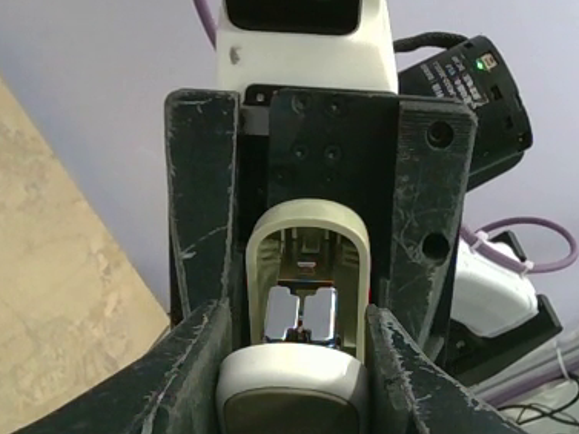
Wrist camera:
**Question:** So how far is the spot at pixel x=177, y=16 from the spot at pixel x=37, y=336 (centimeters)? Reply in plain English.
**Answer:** Going straight from the spot at pixel x=177, y=16 to the spot at pixel x=37, y=336 covers 40 centimeters.

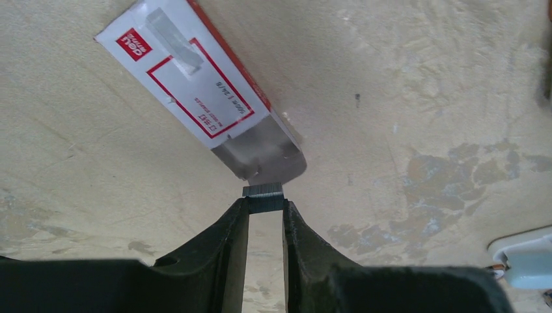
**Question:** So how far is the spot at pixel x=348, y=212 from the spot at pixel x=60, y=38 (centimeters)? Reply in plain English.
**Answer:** Going straight from the spot at pixel x=348, y=212 to the spot at pixel x=60, y=38 covers 19 centimeters.

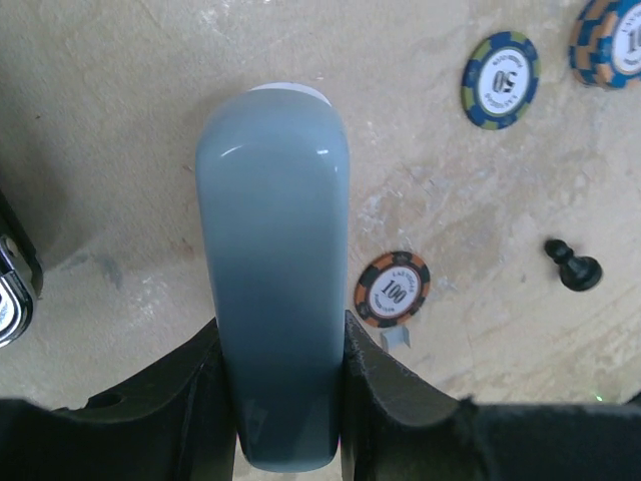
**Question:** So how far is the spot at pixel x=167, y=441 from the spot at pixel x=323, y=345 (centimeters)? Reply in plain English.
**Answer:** Going straight from the spot at pixel x=167, y=441 to the spot at pixel x=323, y=345 covers 4 centimeters.

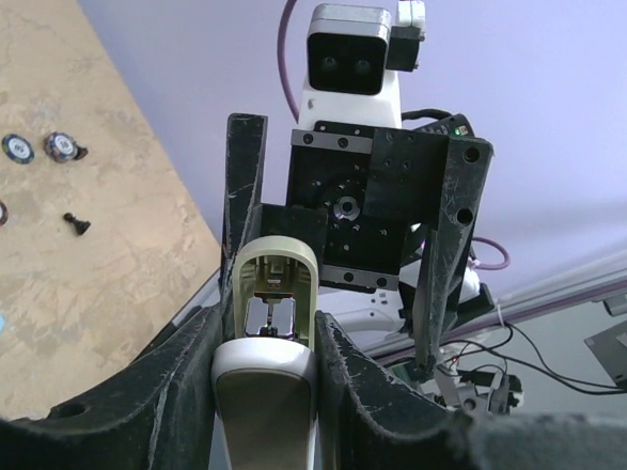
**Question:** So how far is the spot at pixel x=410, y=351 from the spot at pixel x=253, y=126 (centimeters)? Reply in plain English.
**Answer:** Going straight from the spot at pixel x=410, y=351 to the spot at pixel x=253, y=126 covers 71 centimeters.

